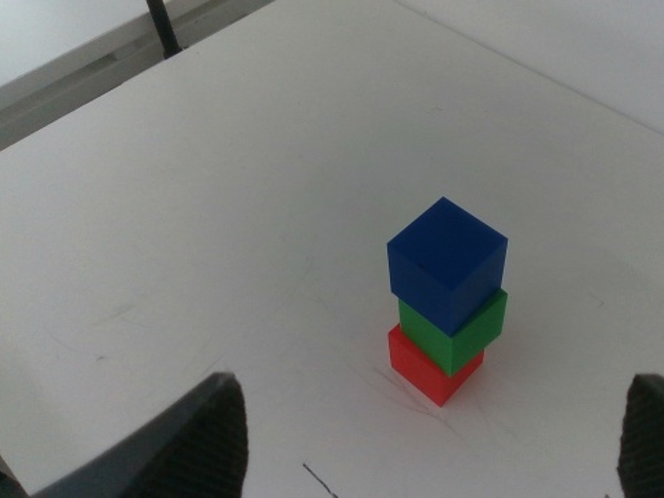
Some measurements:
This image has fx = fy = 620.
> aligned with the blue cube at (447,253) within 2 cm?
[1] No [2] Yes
1
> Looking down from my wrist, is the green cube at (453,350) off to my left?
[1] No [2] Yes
1
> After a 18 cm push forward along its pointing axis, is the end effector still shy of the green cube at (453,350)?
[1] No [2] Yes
2
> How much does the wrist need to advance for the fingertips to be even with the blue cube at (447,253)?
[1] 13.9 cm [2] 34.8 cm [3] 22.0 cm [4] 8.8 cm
3
